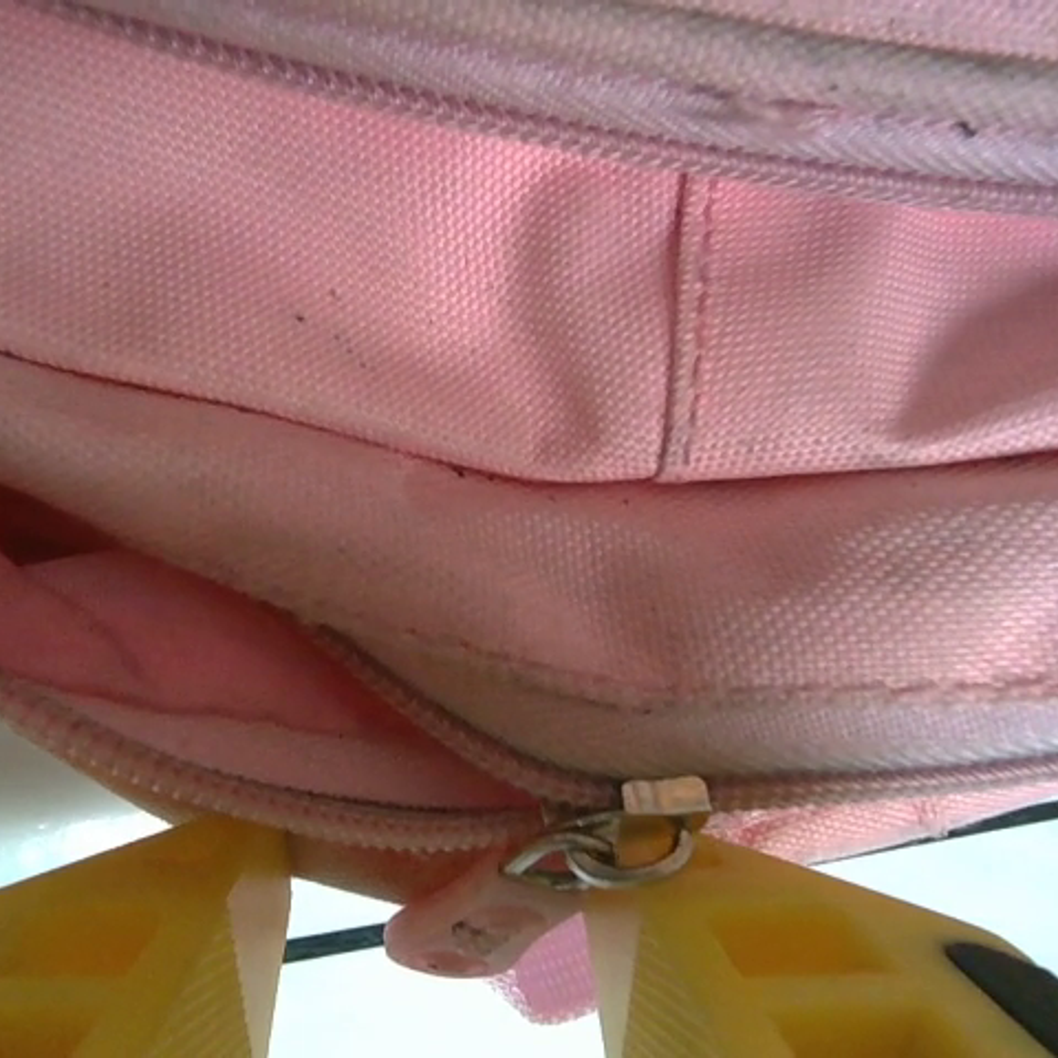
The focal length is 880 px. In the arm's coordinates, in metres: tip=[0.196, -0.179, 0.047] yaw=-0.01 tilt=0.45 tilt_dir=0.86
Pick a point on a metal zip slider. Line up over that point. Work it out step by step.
Metal zip slider: pixel (638, 827)
Going straight down, the gripper lands at: (436, 851)
Gap right in the picture ~ 0.011 m
Gap up in the picture ~ 0.011 m
Picture right, in the arm's axes = (cos(yaw), sin(yaw)) = (cos(-0.01), sin(-0.01)) = (1.000, -0.010)
Picture up, in the arm's axes = (-sin(yaw), cos(yaw)) = (0.010, 1.000)
Move = gap right * picture right + gap up * picture up = 0.011 * (1.000, -0.010) + 0.011 * (0.010, 1.000) = (0.011, 0.011) m
Target = tip + move = (0.196, -0.179) + (0.011, 0.011) = (0.207, -0.168) m
Distance to move = sqrt(0.011**2 + 0.011**2) = 0.016 m
Lined up before the move (within 0.02 m)? 0.016 < 0.02, so yes
